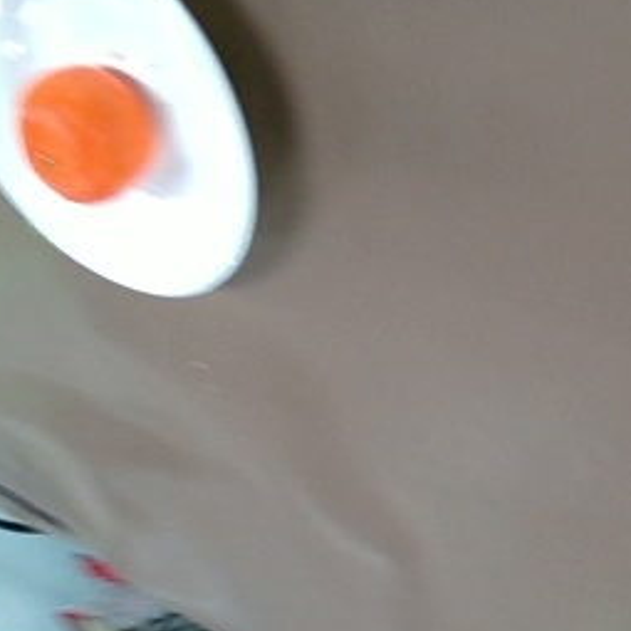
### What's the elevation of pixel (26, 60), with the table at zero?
Its height is 2.0 centimeters.

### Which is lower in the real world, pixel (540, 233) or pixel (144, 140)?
Pixel (540, 233) is lower.

